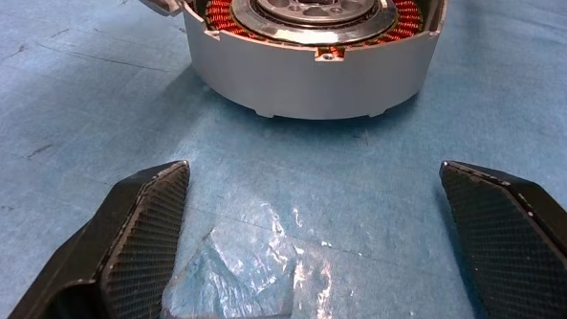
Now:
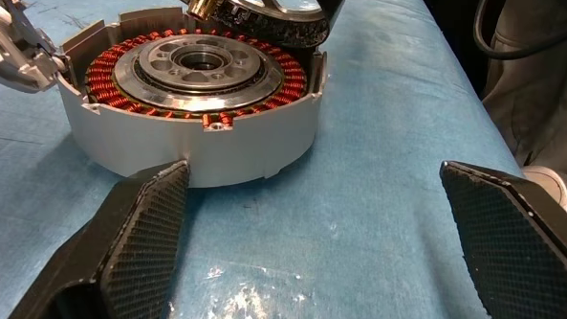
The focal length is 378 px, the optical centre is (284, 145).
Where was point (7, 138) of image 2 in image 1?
[139, 65]
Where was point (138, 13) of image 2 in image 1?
out of view
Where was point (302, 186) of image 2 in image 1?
[410, 121]
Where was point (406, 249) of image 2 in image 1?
hidden
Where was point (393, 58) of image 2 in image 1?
[506, 1]
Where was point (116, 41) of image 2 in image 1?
out of view
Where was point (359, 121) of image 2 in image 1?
[469, 63]
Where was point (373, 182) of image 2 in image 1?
[484, 123]
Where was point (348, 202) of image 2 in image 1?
[458, 139]
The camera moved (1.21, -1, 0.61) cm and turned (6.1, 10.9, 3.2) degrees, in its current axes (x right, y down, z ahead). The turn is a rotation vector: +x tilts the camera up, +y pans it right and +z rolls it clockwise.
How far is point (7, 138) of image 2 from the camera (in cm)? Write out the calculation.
Match in image 1: (139, 65)
Lens distortion: small
With the camera's turn undone = (139, 65) rotated by (-6.1, -10.9, -3.2) degrees = (49, 112)
Shift in x = 49 - 7 = 42 px
Pixels from centre = 49 - 284 = -235 px
Depth = (focal length × move right - pixels from centre × move ahead) / shift = (378 × 1.21 - (-235) × 0.61) / 42 = (457.38 - (-143.35)) / 42 = 600.73 / 42 = 14.3 cm
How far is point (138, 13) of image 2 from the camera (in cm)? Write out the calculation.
Match in image 1: out of view, so can't triangulate
Depth by eye ≈ 15.5 cm
